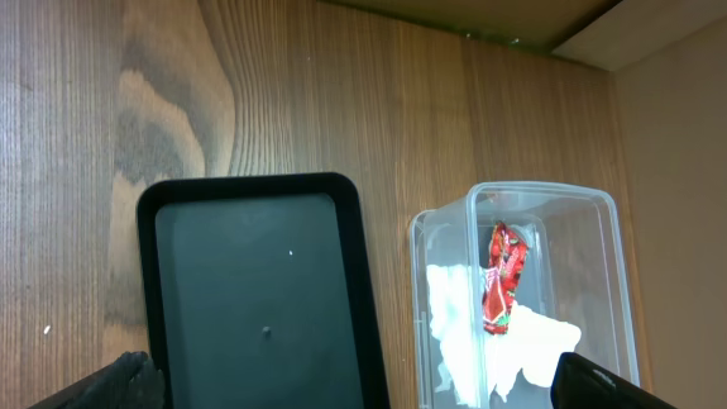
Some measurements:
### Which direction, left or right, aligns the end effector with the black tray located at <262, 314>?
left

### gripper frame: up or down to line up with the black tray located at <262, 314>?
down

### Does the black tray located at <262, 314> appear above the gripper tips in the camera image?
yes

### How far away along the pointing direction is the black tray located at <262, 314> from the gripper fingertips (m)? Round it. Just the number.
0.23

